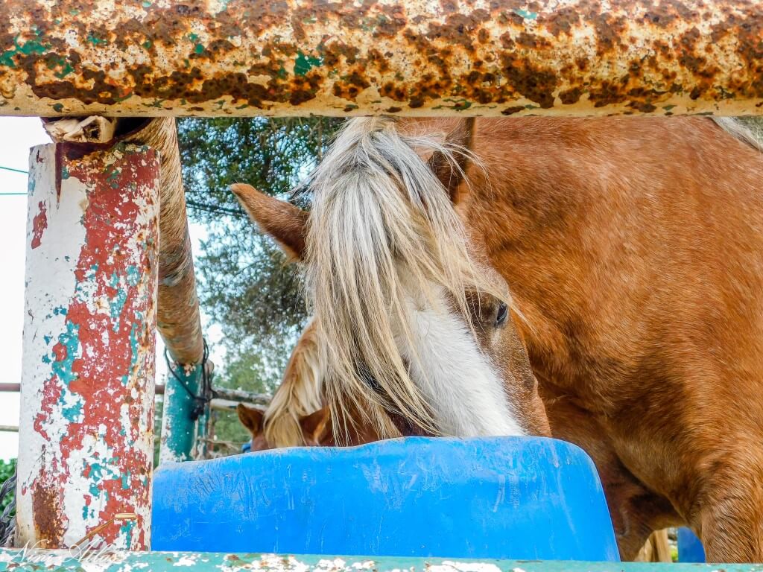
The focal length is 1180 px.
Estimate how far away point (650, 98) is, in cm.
119.2
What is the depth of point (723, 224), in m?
2.053
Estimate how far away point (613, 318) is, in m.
2.012
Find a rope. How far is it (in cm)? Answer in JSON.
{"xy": [203, 387], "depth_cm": 258.2}
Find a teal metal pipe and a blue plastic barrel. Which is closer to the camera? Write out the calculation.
Teal metal pipe: pixel (181, 413), depth: about 253.9 cm
Blue plastic barrel: pixel (392, 502), depth: about 148.5 cm
Depths: 148.5 < 253.9
Closer to the camera: blue plastic barrel
